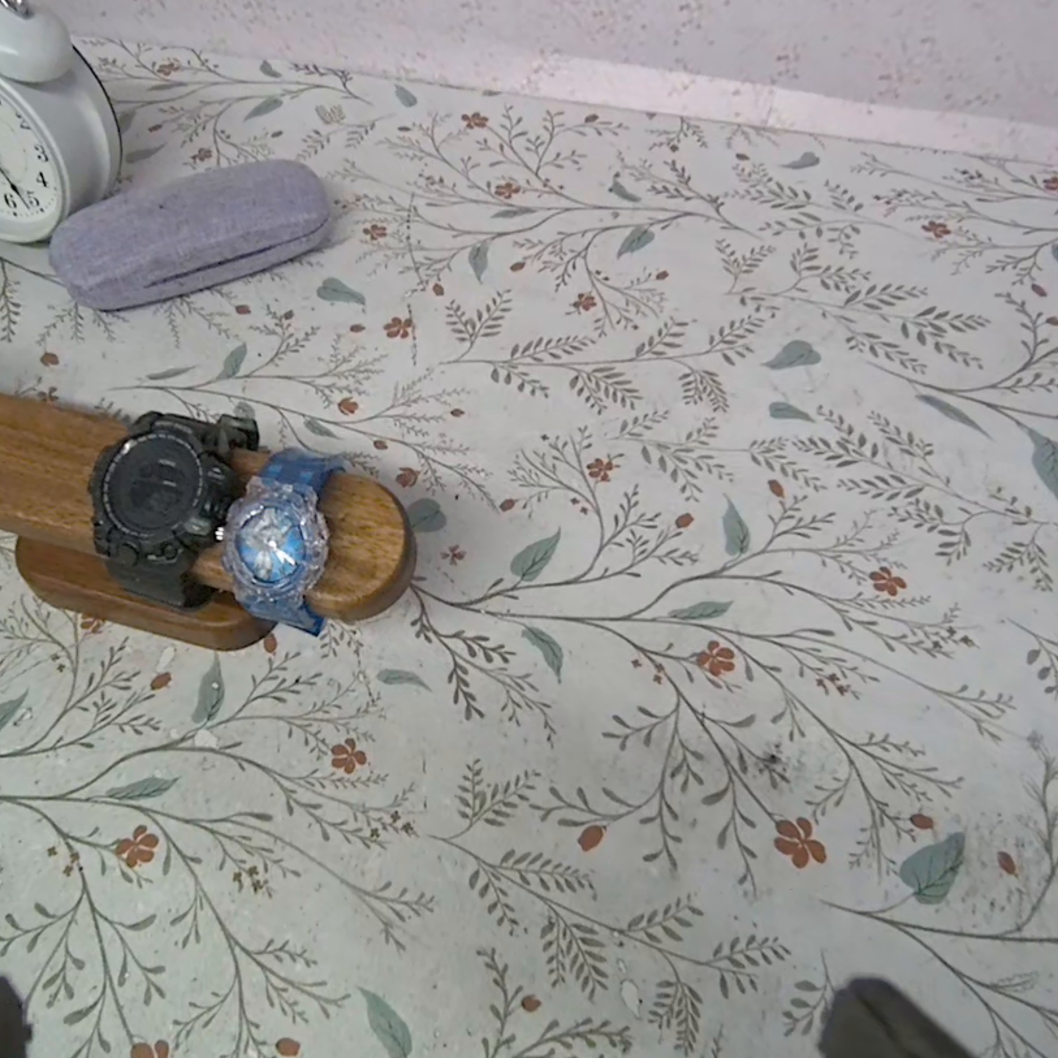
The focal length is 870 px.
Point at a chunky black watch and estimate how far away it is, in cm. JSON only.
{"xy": [165, 483], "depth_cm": 32.1}
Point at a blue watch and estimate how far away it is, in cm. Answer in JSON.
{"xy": [277, 522], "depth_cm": 30.6}
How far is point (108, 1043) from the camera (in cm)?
31.1
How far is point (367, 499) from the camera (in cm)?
33.0
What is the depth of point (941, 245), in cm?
52.0
